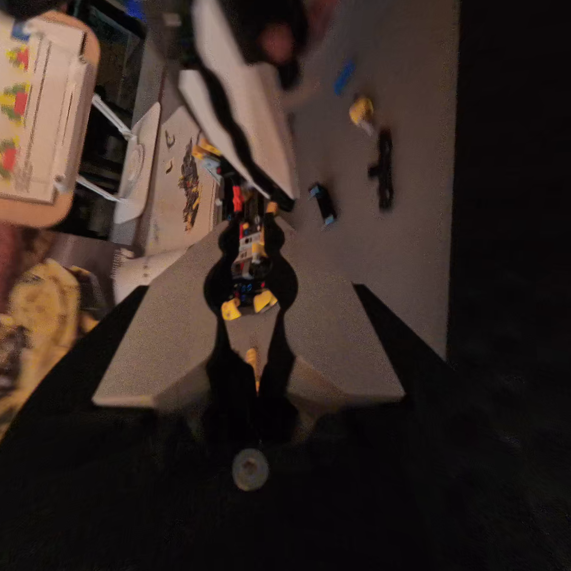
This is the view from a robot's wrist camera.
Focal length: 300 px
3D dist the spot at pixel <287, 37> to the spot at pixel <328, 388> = 158 mm
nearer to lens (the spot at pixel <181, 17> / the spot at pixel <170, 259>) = The spot at pixel <181, 17>
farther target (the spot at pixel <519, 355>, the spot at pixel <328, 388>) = The spot at pixel <519, 355>
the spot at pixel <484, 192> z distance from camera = 150 mm
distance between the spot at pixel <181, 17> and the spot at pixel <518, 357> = 223 mm
